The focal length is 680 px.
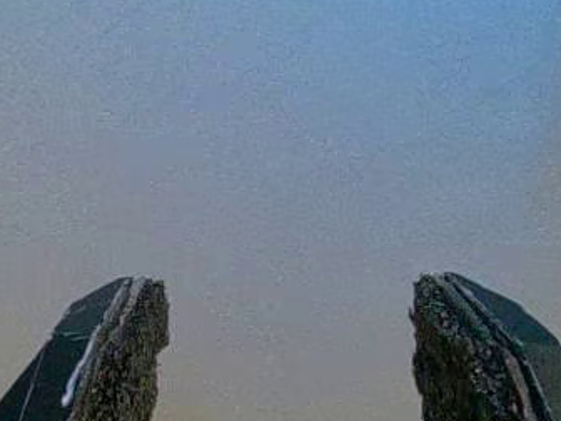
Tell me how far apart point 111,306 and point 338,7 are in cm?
14.7

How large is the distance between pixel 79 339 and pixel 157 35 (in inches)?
5.58

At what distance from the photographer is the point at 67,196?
22.7 cm

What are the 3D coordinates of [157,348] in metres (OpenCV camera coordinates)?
(-0.020, 0.023, 0.111)

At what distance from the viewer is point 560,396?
76 millimetres

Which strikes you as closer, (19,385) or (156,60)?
(19,385)

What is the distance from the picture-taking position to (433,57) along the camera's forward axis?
227 millimetres

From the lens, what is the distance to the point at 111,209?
23.3 centimetres

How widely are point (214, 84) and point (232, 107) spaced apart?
0.034 ft

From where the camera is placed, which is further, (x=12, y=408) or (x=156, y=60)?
(x=156, y=60)

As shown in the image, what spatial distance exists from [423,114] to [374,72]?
0.081 ft

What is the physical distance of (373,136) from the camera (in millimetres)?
239

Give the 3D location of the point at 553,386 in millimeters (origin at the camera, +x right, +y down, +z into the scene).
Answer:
(30, 19, 78)

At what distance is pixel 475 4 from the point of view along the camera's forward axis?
0.718 feet

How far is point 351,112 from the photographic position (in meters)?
0.233

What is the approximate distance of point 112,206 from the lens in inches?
9.16

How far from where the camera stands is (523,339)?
0.272ft

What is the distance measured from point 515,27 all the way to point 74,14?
13.8cm

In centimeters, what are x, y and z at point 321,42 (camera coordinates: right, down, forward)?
(1.2, -5.2, 21.6)
